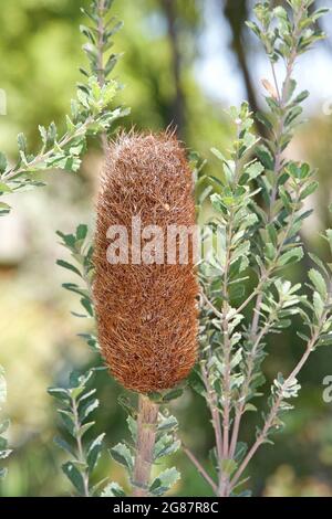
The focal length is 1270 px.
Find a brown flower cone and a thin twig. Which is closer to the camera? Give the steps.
Brown flower cone: pixel (146, 289), depth ≈ 79.6 cm
Thin twig: pixel (199, 468), depth ≈ 90.1 cm
Compare the depths: 79.6 < 90.1
Closer: brown flower cone
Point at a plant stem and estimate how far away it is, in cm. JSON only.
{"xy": [277, 403], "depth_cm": 85.3}
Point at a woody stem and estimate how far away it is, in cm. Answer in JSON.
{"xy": [144, 445], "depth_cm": 83.7}
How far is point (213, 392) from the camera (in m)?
0.89
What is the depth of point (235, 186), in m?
0.81
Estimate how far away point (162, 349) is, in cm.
80.4
